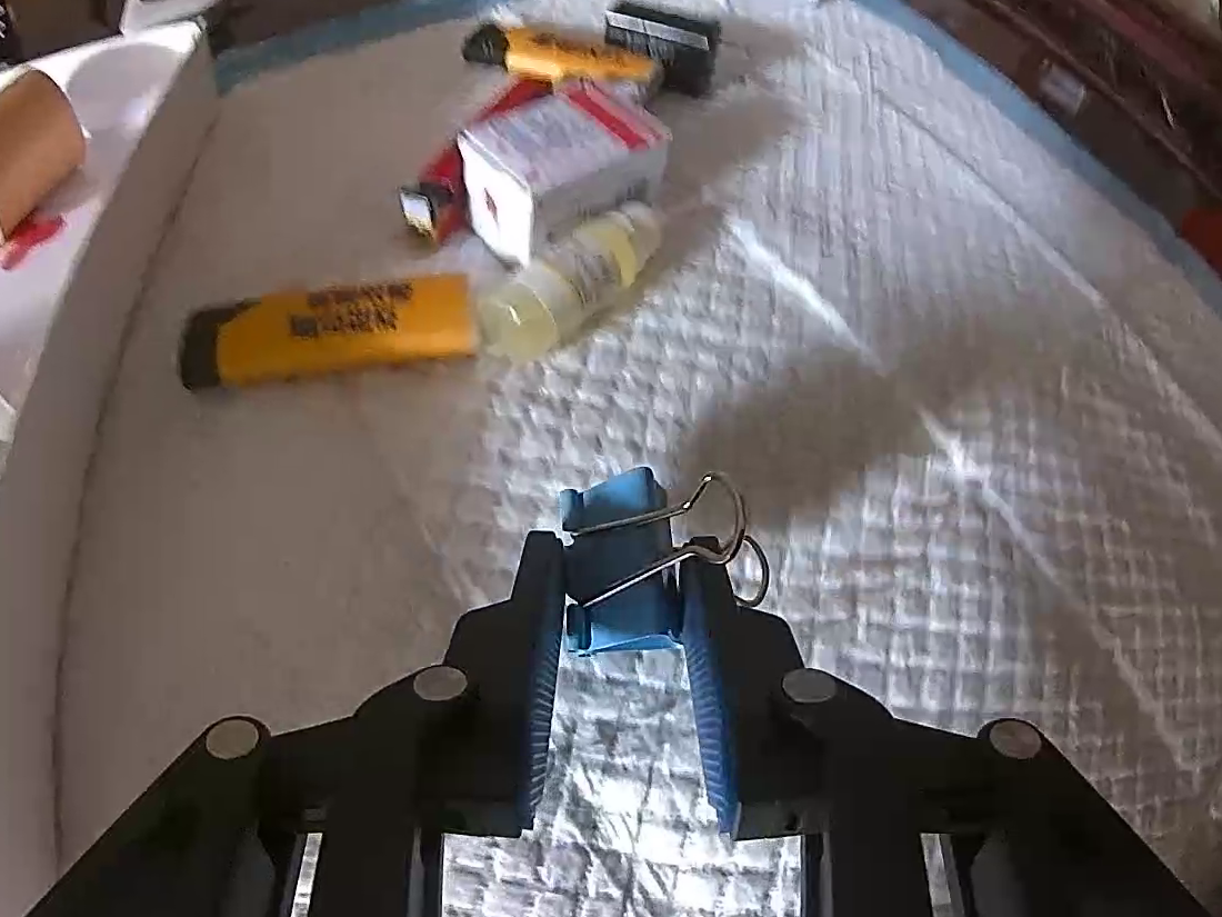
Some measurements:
Give me the width of the small bottle at [586, 270], please. Give it in centimeters. A rough figure will do.
2 centimetres.

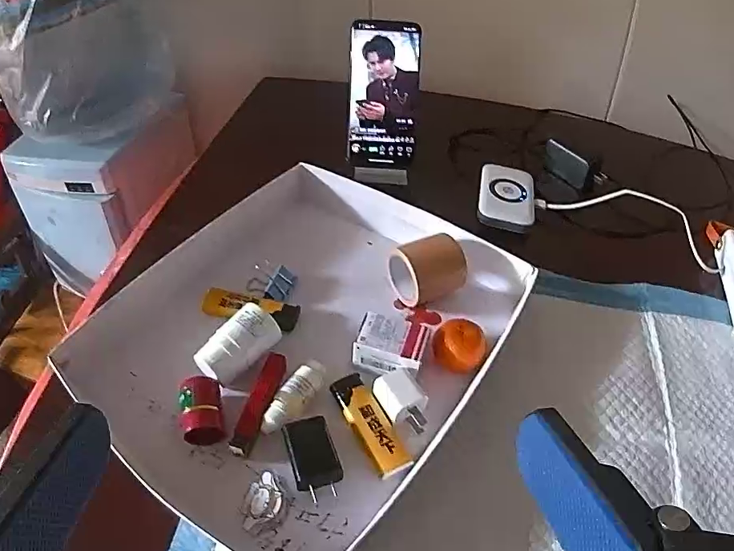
Give me the width of the brown tape roll at [428, 267], please.
A: 7 centimetres
B: 3 centimetres
A

